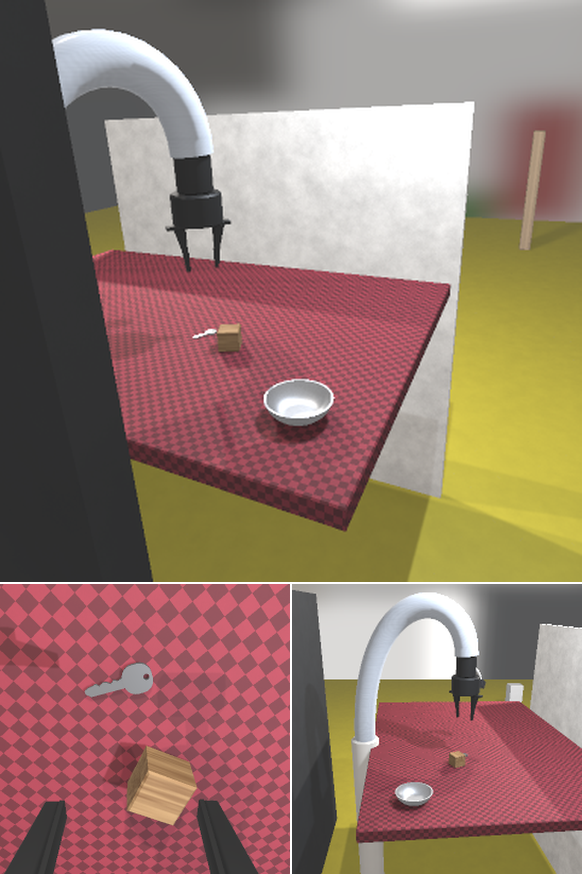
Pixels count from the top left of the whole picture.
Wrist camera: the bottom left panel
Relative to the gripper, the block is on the right.
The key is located 5 in from the end effector's fingertips.
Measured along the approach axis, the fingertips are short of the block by 3 in.
